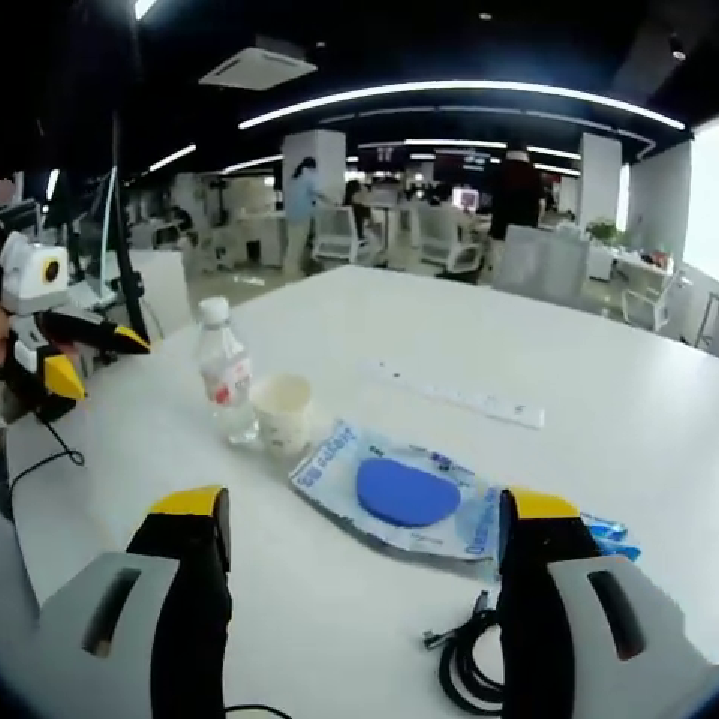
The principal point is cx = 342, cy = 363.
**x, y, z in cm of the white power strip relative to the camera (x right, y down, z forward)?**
(20.1, 8.5, 41.8)

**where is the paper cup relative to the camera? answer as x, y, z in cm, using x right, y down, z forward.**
(-8.5, 5.6, 35.1)

